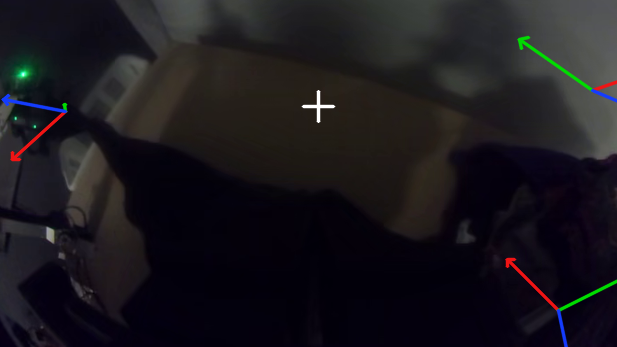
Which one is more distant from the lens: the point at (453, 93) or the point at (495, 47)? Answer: The point at (453, 93).
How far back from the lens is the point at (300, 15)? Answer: 49.7 cm.
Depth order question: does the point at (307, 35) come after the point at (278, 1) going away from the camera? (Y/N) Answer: Y.
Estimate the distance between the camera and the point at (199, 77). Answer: 53.7 cm.
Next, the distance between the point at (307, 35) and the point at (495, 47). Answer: 45.5 cm.
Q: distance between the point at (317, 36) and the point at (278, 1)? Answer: 14.0 cm.
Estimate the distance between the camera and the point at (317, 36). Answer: 53.9 cm.
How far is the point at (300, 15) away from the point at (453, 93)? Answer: 41.7 cm.
